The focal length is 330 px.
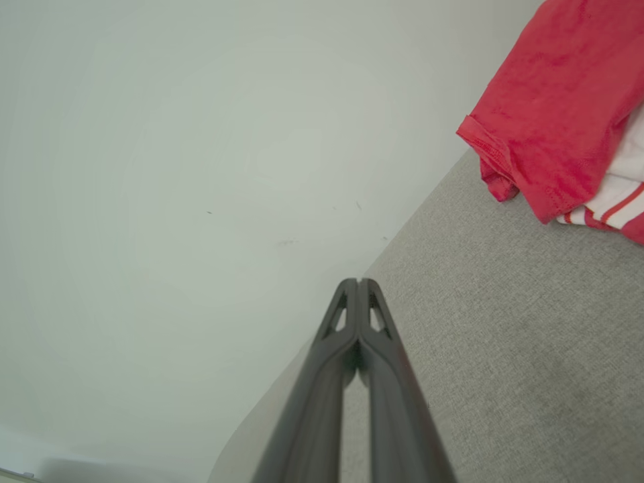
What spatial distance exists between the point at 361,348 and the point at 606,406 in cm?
12.7

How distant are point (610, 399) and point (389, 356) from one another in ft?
0.408

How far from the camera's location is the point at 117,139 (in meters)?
0.380

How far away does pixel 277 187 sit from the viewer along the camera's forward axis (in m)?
0.394

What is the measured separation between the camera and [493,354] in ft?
0.610

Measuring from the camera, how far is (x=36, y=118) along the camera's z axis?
1.283 ft

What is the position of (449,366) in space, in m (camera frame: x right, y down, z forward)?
(0.085, 0.084, 0.212)

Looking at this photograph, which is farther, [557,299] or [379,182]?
[379,182]

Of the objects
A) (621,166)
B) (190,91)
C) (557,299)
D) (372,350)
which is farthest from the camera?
(190,91)

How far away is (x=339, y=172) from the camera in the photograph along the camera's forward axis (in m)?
0.400

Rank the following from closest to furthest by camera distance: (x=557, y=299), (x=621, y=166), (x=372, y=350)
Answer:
(x=372, y=350), (x=621, y=166), (x=557, y=299)

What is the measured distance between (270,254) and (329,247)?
7.4 centimetres

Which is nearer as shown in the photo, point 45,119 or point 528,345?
point 528,345

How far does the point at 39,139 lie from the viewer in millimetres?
396

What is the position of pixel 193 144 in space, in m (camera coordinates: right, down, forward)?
(-0.137, -0.104, 0.374)

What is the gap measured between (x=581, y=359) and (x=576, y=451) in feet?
0.130

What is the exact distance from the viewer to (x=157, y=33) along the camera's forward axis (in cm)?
35.9

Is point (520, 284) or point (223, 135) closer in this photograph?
point (520, 284)

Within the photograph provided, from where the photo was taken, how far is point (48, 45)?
0.367 m

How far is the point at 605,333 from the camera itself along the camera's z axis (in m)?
0.135

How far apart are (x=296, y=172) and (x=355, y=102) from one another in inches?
4.18

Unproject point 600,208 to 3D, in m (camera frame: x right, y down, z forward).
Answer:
(0.127, -0.015, 0.136)

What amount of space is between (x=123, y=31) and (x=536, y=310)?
45.5 cm
